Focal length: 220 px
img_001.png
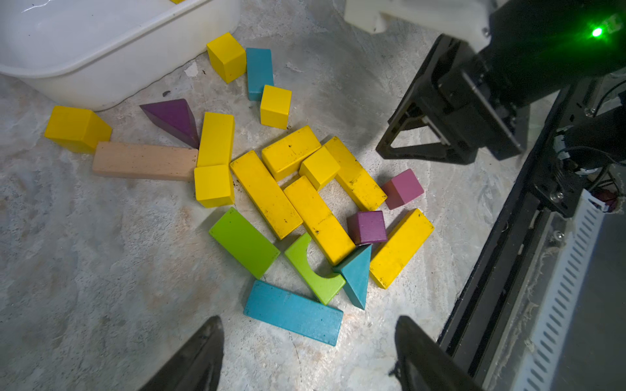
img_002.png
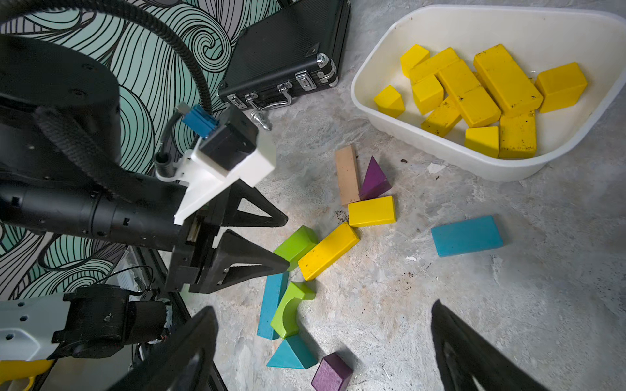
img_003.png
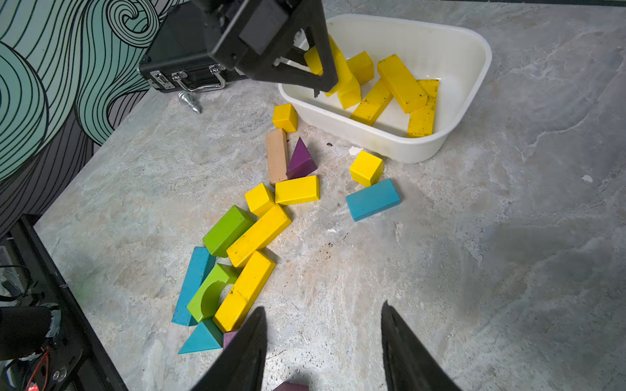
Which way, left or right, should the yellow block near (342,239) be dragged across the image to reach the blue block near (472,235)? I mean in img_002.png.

Right.

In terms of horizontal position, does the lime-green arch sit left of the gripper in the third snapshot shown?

Yes.

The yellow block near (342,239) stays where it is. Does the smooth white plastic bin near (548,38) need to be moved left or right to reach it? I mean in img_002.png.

Left.

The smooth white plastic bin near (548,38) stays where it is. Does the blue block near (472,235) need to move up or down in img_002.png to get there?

Up.

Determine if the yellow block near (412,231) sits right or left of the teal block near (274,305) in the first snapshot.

Right.

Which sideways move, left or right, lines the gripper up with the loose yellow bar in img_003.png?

Left.

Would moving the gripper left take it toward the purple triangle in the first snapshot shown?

Yes.

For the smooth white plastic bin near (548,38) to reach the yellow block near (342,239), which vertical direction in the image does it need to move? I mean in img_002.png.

Down.

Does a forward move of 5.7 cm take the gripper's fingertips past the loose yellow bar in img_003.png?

No.

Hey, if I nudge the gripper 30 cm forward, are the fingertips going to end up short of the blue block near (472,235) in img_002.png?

No.

